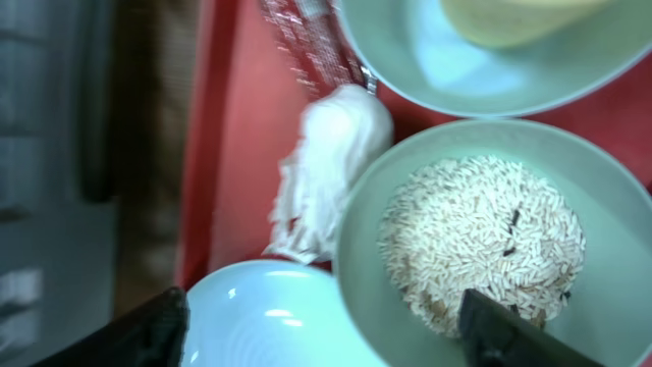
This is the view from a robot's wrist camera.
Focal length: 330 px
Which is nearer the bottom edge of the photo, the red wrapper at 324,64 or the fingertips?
the fingertips
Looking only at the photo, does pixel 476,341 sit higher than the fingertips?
no
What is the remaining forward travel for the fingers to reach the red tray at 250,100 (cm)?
approximately 13.4 cm
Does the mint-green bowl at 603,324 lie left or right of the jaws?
right
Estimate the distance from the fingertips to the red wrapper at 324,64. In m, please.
approximately 0.130 m
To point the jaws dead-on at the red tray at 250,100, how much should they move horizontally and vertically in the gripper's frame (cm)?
4.6 cm to the left; 3.3 cm up
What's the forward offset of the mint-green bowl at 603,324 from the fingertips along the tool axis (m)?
approximately 0.026 m
